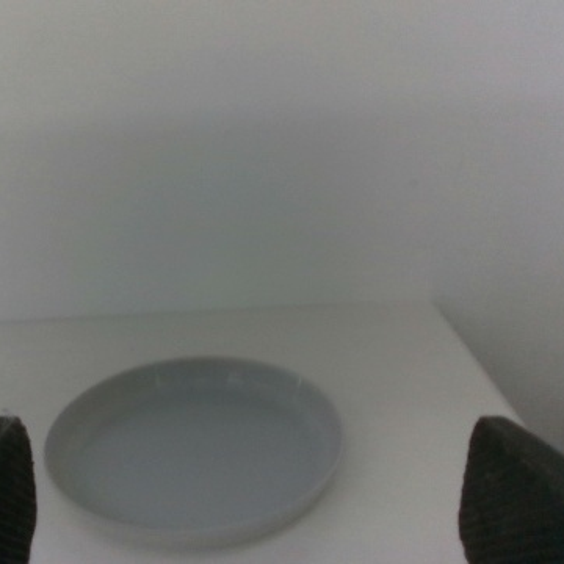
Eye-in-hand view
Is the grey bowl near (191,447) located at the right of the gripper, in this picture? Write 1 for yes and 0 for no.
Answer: 0
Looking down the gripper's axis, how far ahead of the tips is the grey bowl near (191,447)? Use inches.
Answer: Close to 11.9 in.
